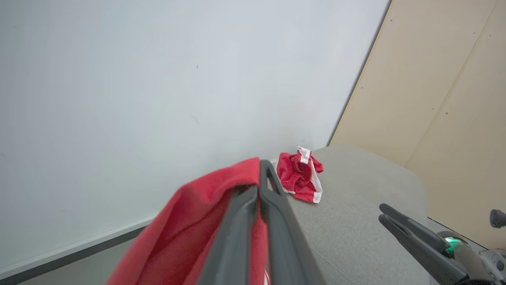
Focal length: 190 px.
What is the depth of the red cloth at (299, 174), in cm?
52.4
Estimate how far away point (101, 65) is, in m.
0.404
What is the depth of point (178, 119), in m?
0.598
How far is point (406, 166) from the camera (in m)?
1.306
